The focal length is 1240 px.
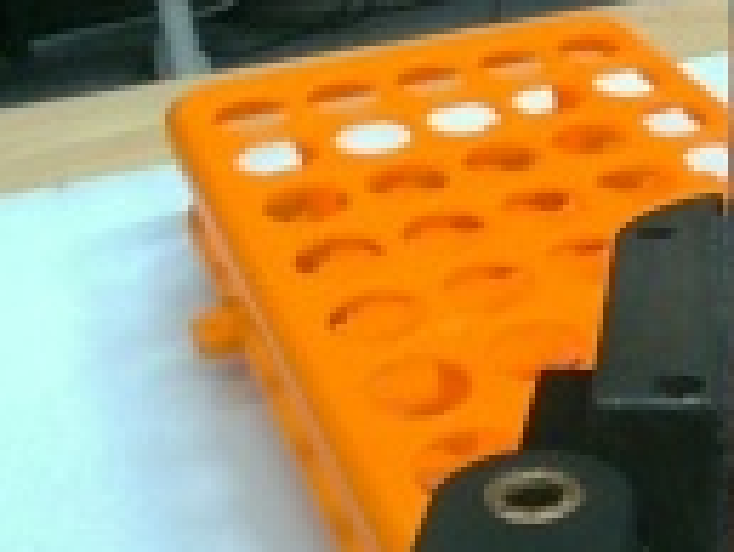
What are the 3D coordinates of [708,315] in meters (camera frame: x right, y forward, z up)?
(0.022, 0.080, -0.003)

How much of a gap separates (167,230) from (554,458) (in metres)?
0.30

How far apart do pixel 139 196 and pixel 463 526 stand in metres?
0.32

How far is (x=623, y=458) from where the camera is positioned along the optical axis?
0.246ft

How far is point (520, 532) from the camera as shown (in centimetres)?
6.9

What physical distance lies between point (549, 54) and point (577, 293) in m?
0.11

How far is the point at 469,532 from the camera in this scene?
69 millimetres

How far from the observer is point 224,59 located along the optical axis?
1.88m

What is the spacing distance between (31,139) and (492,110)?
0.19 meters

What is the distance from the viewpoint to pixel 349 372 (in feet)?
0.74

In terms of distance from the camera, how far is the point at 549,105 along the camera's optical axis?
31.7cm

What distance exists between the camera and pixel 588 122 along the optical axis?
0.970 ft

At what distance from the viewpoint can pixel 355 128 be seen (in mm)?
306

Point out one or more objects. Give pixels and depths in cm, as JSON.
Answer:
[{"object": "orange rack", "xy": [429, 236], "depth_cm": 26.6}]

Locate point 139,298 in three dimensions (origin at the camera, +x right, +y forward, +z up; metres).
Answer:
(-0.054, 0.338, -0.006)
